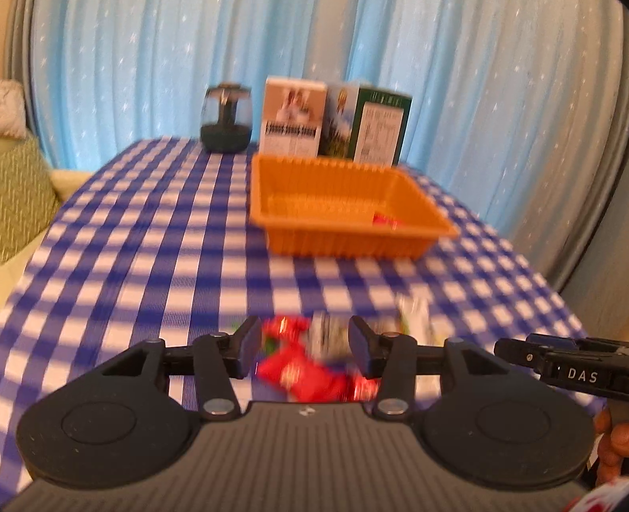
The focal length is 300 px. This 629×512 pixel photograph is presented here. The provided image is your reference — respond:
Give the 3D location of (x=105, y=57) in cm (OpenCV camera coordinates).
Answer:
(-78.2, -74.1, 71.2)

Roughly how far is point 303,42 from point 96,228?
81.8cm

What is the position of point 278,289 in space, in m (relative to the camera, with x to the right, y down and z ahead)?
(-0.040, 0.037, 0.324)

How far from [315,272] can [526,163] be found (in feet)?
3.45

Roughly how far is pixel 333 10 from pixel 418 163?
1.935 ft

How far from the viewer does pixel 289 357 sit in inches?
9.13

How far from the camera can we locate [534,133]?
81.7 centimetres

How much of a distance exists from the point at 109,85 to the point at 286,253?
1.05m

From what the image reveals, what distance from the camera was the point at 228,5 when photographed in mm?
640

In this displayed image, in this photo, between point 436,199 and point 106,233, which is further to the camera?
point 436,199

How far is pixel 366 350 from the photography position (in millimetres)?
104

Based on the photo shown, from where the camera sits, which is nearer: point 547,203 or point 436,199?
point 436,199

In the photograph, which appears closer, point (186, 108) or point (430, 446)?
point (430, 446)

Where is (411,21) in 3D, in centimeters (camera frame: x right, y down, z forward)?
(29.0, -68.0, 63.0)

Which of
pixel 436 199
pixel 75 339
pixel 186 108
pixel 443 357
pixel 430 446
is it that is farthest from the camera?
pixel 186 108

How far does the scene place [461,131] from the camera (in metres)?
0.85

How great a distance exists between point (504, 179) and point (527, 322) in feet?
2.67

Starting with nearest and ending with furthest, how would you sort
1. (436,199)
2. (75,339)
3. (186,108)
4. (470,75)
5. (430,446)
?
(430,446) → (75,339) → (436,199) → (470,75) → (186,108)

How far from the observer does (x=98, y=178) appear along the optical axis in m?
0.46

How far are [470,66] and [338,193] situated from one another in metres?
0.71

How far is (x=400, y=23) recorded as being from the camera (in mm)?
643

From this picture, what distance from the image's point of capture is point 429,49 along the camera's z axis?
2.218 feet

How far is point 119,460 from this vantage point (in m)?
0.04
